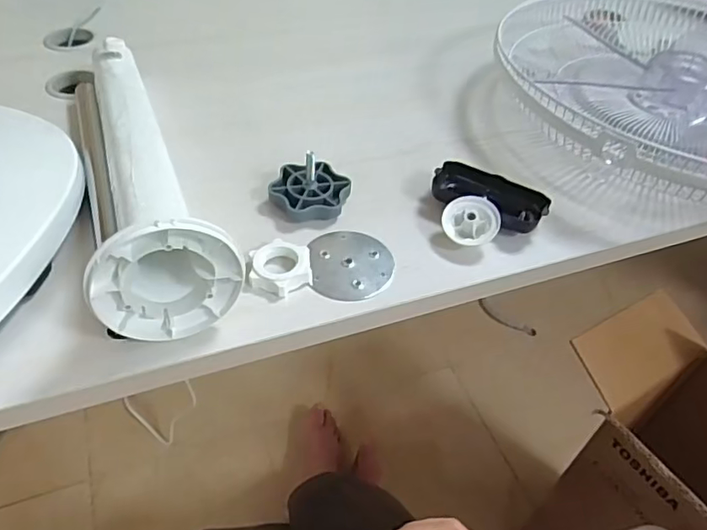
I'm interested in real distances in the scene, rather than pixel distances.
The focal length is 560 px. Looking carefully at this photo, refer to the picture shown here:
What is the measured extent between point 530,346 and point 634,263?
1.965 feet

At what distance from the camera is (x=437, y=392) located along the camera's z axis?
1.311 metres

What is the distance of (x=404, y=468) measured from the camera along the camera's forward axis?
1.209 meters

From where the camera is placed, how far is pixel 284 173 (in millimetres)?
556

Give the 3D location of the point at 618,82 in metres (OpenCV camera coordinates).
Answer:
(0.335, -0.230, 0.712)

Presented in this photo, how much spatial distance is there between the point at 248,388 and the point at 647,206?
2.870 feet

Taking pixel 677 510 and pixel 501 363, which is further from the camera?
pixel 501 363

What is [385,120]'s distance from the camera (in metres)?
0.658

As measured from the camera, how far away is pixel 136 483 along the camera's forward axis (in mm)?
1092

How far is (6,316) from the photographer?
1.388ft

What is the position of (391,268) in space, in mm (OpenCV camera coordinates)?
(33, 3, 496)

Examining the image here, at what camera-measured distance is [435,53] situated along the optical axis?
2.619 feet

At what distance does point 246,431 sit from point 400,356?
1.348ft

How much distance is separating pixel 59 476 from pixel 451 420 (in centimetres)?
81.3

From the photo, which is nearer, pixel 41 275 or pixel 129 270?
pixel 129 270

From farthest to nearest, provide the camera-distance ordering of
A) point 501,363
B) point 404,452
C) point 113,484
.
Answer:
point 501,363 > point 404,452 > point 113,484

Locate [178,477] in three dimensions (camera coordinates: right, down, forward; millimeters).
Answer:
(-347, 421, 1107)

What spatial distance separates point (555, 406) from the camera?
1287mm

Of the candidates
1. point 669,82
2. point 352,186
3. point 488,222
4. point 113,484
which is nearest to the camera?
point 488,222

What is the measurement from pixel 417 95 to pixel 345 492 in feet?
1.974

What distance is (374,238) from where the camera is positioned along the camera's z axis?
525mm

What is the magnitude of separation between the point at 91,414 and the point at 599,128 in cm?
110.3

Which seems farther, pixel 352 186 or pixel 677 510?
pixel 677 510
